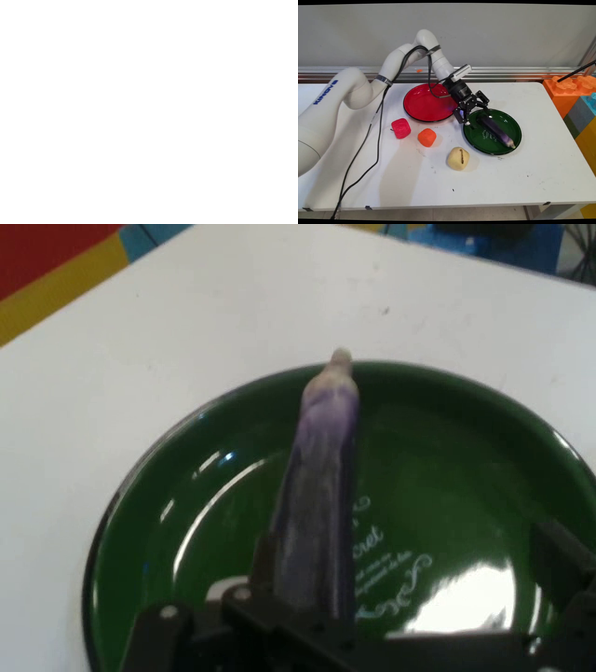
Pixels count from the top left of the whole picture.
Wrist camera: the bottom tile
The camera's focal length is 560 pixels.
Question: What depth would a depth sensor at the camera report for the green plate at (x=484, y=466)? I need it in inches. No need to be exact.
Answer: ~11 inches.

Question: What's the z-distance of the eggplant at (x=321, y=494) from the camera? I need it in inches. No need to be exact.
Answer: ~10 inches.

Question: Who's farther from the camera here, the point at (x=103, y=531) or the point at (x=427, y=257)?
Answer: The point at (x=427, y=257).

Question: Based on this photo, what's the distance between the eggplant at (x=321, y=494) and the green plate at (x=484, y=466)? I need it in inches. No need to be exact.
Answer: ~4 inches.

